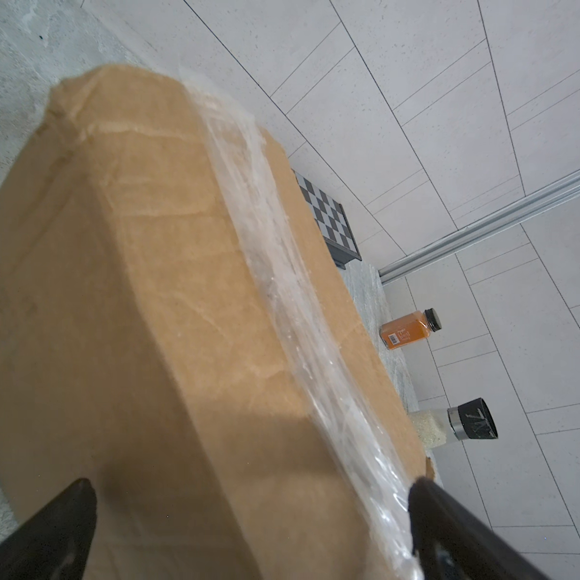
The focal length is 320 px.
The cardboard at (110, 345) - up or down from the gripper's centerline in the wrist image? up
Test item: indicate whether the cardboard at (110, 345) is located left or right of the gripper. left
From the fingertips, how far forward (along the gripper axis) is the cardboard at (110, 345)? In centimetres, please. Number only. 1.3
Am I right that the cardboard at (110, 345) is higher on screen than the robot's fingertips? yes
